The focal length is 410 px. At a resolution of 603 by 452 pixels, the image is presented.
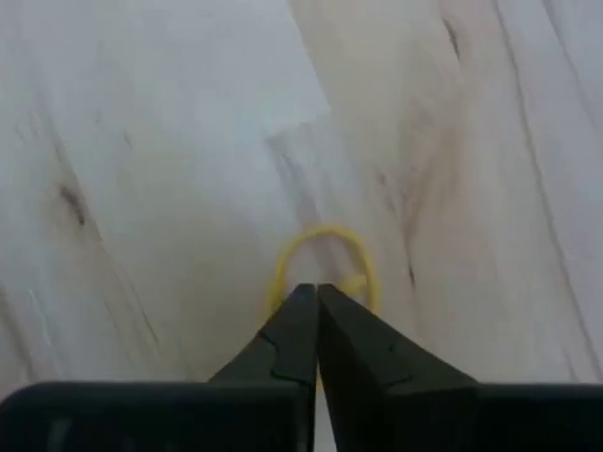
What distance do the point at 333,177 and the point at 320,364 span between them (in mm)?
51

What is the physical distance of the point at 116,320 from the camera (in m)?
0.10

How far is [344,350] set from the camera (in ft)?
0.25

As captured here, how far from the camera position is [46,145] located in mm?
100

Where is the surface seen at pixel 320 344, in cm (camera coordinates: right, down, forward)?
(0.4, 2.6, 8.9)

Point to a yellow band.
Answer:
[322,261]

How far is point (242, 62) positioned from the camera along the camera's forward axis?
0.11 metres

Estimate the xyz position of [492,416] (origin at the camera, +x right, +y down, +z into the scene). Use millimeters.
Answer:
(17, 17, 37)

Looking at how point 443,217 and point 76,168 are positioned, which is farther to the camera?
point 443,217

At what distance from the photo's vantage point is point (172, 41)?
0.11 metres

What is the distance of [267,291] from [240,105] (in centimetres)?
5.1

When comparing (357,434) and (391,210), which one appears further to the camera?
(391,210)

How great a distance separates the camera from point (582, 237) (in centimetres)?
13.2

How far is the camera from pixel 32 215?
3.89 inches

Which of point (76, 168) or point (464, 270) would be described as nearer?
point (76, 168)

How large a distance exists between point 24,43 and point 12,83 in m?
0.01

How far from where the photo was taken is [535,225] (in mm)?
129

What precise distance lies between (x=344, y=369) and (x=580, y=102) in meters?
0.12
